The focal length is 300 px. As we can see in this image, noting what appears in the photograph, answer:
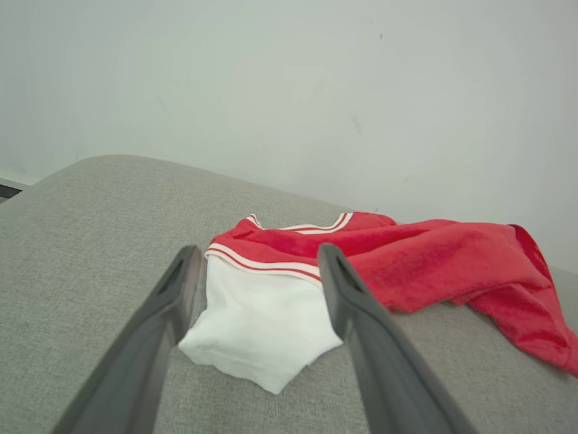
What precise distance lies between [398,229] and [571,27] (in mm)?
645

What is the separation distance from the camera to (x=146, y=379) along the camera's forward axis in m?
0.057

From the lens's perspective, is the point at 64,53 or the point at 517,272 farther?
the point at 64,53

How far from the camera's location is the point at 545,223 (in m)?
0.801

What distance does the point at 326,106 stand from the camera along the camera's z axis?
2.137ft

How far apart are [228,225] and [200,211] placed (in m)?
0.039

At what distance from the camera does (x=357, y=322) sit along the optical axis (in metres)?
0.076

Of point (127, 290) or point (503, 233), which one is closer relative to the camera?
point (127, 290)

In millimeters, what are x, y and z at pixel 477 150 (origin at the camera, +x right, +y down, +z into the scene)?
(417, -147, 706)

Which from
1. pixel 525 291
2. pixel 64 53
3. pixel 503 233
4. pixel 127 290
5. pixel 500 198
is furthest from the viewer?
pixel 500 198

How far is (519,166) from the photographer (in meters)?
0.725

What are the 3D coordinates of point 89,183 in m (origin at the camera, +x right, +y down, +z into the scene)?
(-0.237, -0.041, 0.325)

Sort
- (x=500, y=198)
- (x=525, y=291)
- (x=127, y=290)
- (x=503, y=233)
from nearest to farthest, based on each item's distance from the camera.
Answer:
(x=127, y=290), (x=525, y=291), (x=503, y=233), (x=500, y=198)

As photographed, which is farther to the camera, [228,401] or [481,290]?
[481,290]

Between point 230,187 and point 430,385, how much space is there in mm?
369

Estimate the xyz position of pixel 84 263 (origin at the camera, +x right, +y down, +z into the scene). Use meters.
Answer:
(-0.165, 0.037, 0.217)

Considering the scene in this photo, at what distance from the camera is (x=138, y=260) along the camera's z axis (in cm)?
23.3

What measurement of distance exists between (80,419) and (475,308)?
1.108 feet

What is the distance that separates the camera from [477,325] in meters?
0.283

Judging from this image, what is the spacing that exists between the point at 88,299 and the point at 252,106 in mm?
548

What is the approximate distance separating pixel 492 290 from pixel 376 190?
48.0cm

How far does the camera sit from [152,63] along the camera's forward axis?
598mm

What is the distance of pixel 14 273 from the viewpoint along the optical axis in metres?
0.192
